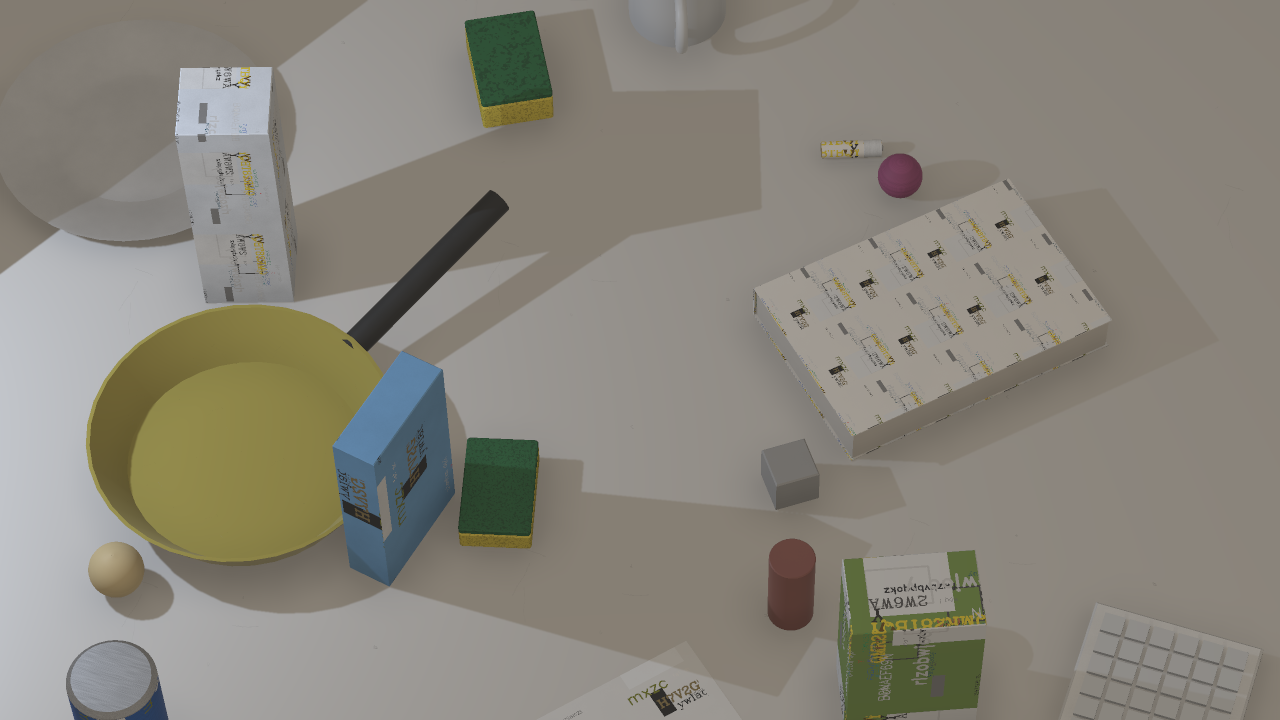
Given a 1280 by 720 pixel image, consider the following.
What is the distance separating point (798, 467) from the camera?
9.631 feet

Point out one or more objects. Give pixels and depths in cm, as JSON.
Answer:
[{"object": "battery", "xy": [851, 149], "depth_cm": 314.1}, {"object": "ball", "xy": [900, 175], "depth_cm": 309.9}]

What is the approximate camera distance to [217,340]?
302.7 cm

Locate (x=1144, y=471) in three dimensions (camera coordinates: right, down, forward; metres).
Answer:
(0.393, 0.087, 2.971)

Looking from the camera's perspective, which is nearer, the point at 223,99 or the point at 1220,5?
the point at 223,99

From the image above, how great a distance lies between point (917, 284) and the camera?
3.03m

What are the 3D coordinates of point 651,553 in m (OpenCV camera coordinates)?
(0.009, 0.149, 2.935)

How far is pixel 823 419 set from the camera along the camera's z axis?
9.851ft

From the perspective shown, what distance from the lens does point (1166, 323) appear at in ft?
10.01

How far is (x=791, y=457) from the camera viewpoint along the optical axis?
294.1cm

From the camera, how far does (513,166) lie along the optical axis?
3152 mm

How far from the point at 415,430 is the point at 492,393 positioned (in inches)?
7.88

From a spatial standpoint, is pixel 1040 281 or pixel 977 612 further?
pixel 1040 281

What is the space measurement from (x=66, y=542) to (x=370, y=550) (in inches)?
9.69

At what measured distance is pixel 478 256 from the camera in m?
3.10

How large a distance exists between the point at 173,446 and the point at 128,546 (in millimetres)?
119

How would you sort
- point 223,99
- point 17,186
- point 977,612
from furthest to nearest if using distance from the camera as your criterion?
point 17,186, point 223,99, point 977,612

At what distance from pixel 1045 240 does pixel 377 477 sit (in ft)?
1.99
